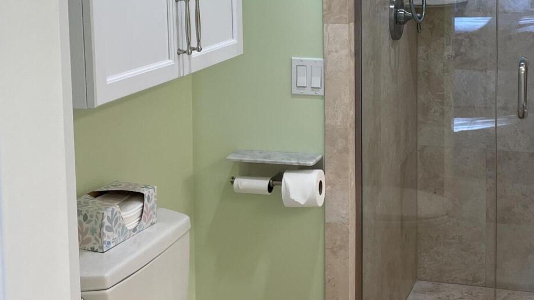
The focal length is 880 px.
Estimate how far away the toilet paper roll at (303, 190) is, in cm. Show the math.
Edges: (280, 188), (325, 188)
Actual size ≈ 13.4 cm
Apparent size = 325 - 280 = 45 px
Distance = focal length · actual size / apparent size = 880 · 13.4 / 45 = 262.0 cm
